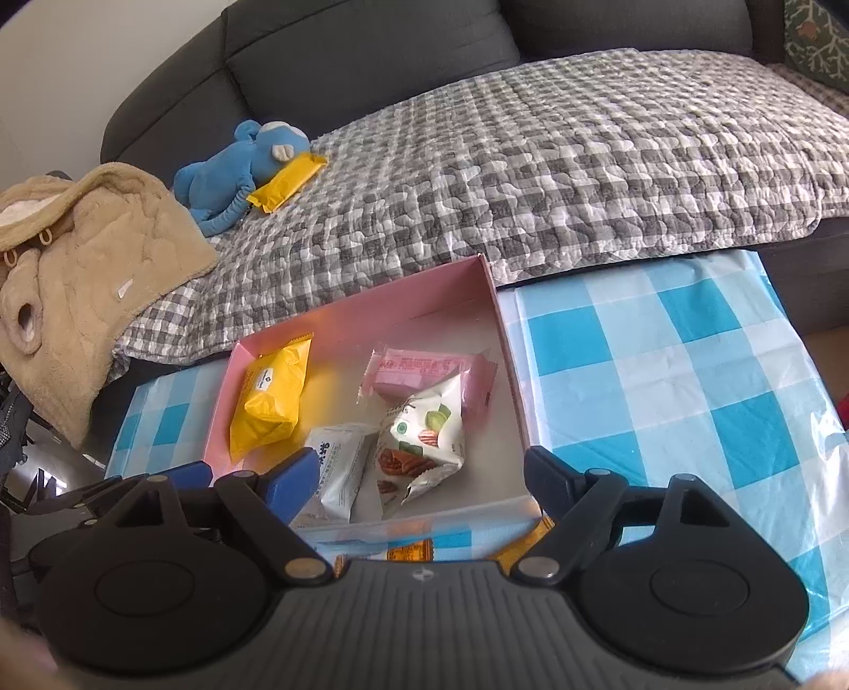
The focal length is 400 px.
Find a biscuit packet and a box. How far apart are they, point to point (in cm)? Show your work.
Biscuit packet: pixel (419, 449), depth ≈ 21.1 cm
Box: pixel (443, 308), depth ≈ 33.9 cm
Offset in the image plane ≈ 9.5 cm
Depth offset = 33.9 - 21.1 = 12.8 cm
Total distance = √(offset in the image plane² + depth offset²) = √(9.5² + 12.8²) = 15.9 cm
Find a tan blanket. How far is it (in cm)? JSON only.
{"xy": [95, 248], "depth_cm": 56.7}
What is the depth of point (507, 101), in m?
0.449
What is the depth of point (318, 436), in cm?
28.8
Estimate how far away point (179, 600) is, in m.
0.040
